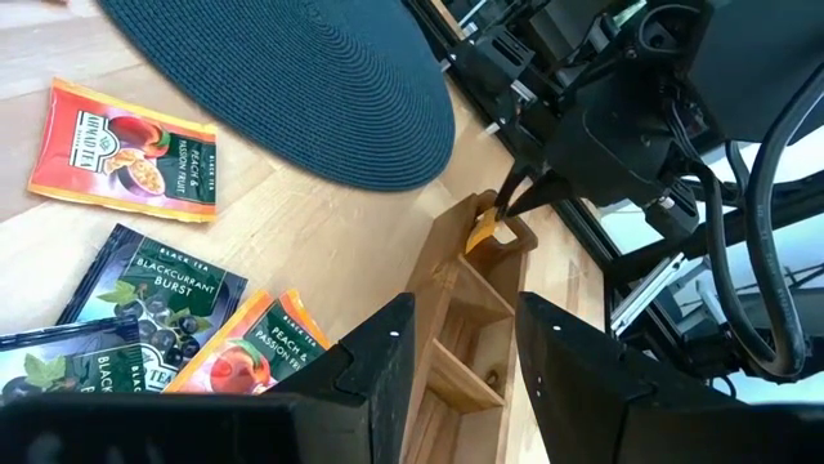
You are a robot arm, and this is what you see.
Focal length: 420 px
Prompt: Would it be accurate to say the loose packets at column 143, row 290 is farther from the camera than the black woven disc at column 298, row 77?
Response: no

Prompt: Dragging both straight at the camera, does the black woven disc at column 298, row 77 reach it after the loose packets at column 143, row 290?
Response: yes

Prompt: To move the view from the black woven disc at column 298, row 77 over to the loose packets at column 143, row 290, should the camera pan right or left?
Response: left

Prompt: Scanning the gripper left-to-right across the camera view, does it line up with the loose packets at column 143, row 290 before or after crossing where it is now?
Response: before

